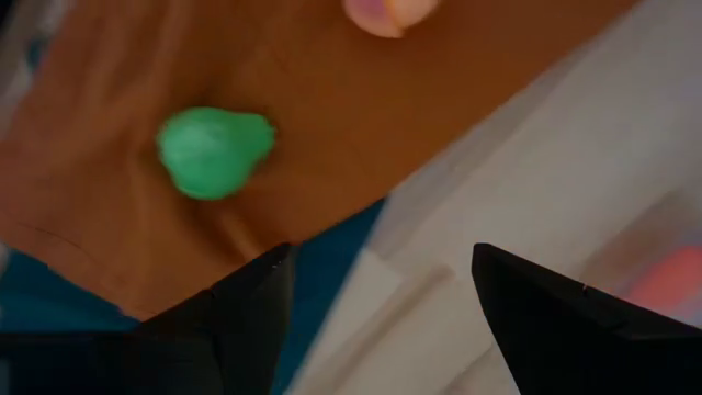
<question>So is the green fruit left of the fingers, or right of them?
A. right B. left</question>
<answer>B. left</answer>
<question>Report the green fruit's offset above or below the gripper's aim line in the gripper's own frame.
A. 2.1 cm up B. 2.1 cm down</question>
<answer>A. 2.1 cm up</answer>
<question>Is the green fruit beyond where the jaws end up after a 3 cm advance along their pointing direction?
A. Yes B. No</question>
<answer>A. Yes</answer>
